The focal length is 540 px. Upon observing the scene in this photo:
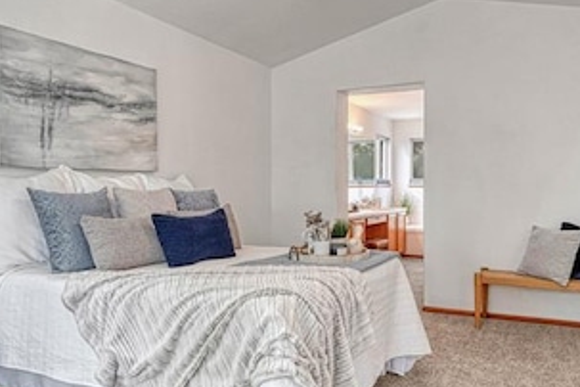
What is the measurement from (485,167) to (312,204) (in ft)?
5.38

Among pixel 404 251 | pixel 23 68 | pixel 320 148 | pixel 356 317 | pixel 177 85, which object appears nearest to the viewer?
pixel 356 317

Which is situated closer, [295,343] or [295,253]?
[295,343]

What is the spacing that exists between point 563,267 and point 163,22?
11.3ft

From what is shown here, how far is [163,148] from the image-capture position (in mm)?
4054

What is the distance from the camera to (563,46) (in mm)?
4320

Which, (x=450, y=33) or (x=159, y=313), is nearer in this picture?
(x=159, y=313)

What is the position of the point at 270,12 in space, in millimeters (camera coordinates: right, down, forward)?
(-148, -1408, 4220)

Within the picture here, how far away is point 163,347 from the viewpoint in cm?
201

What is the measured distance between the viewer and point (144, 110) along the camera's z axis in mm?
3815

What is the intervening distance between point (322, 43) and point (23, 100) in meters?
2.92

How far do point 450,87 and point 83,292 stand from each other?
359cm

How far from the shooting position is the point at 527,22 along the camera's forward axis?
4427 mm

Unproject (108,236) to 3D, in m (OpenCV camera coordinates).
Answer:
(-0.90, 0.21, 2.67)

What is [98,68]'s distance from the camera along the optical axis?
344 centimetres

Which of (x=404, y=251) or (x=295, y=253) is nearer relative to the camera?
(x=295, y=253)

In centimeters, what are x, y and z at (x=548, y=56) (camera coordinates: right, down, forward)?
(209, -110, 437)

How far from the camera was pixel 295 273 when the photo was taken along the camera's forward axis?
2436mm

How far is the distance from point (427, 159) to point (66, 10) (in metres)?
3.09

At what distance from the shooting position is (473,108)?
4625mm

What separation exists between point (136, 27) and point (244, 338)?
8.82 ft

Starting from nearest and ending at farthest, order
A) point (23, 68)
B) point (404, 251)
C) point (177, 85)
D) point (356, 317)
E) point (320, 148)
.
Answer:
point (356, 317), point (23, 68), point (177, 85), point (320, 148), point (404, 251)

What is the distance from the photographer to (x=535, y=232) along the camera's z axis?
4183 millimetres
